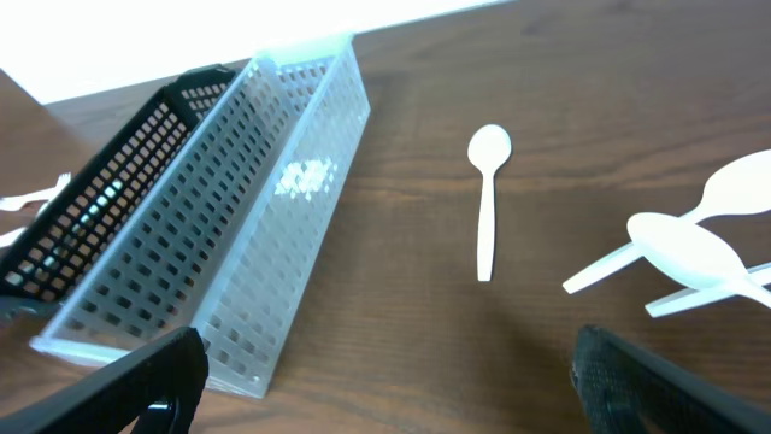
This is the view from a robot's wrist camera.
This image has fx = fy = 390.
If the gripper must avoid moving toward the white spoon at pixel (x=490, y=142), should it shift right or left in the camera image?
left

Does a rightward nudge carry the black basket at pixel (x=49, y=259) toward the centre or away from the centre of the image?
toward the centre

